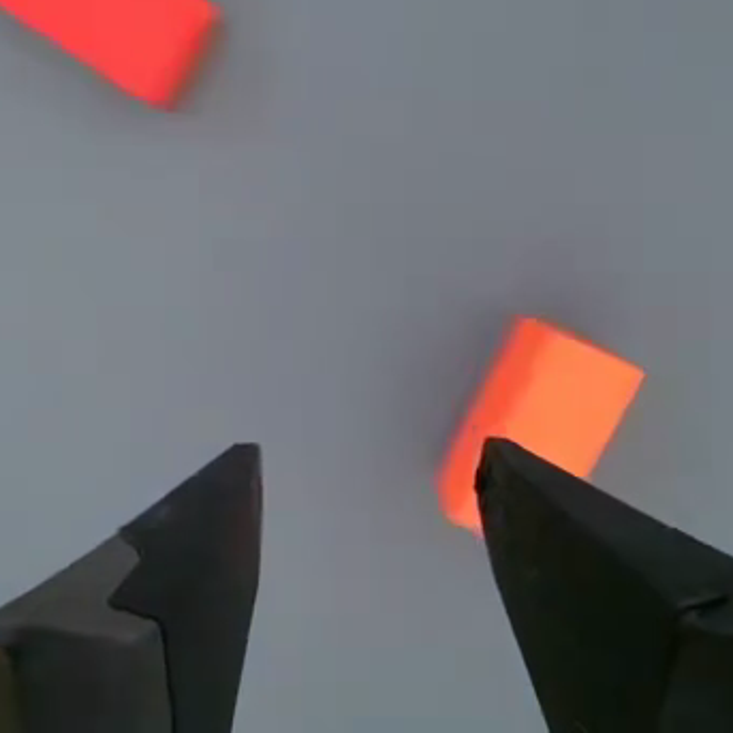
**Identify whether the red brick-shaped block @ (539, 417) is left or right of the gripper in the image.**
right

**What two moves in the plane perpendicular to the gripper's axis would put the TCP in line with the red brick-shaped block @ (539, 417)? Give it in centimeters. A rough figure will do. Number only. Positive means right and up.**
[6, -3]

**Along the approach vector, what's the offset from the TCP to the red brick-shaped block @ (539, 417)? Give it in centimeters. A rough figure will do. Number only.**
8

